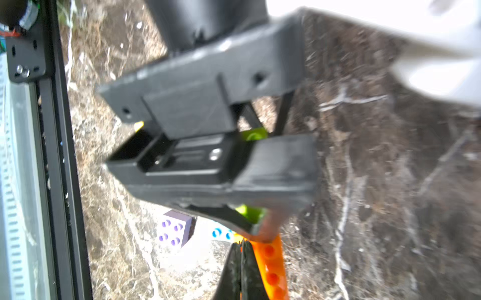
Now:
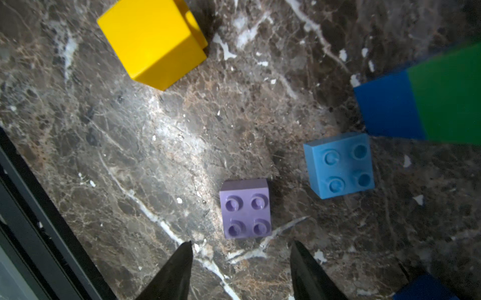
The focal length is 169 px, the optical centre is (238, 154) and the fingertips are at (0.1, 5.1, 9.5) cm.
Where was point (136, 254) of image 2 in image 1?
[110, 234]
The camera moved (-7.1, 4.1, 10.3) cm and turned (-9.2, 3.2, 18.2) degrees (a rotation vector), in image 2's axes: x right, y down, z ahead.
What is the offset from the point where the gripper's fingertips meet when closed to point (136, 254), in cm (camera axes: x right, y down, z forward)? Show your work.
Match in image 1: (110, 234)
Lens distortion: small, but non-square pixels can throw off triangulation
Depth by eye ≈ 14.3 cm
Right of the camera ≈ -8.6 cm
Down from the camera ≈ 8.0 cm
Offset = (right, down, depth) − fingertips = (-8.6, 8.0, 14.3) − (0.1, 5.1, 9.5) = (-8.7, 2.9, 4.8) cm
Between the fingers? no
